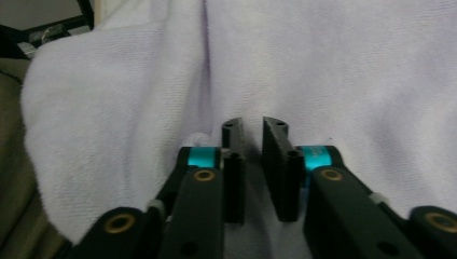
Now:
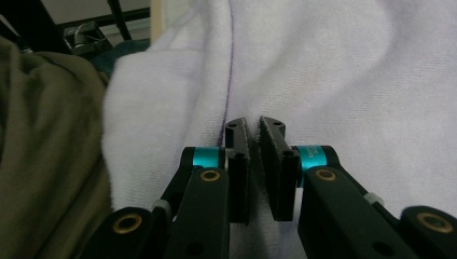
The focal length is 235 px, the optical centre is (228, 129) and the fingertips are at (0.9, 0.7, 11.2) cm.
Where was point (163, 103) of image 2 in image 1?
[102, 92]
